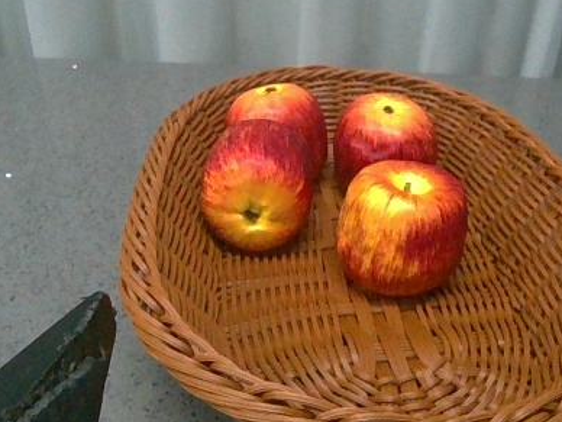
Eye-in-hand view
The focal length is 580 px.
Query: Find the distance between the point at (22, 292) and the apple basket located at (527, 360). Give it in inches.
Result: 10.6 inches.
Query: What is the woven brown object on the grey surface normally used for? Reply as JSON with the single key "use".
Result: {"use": "holding or carrying items"}
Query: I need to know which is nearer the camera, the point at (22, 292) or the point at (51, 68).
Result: The point at (22, 292).
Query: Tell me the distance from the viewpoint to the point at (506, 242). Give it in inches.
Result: 13.4 inches.
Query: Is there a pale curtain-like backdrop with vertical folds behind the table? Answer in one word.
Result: Yes
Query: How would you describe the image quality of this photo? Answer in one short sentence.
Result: The photo is brightly lit but somewhat grainy.
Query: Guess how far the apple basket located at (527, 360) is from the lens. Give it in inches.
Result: 10.8 inches.
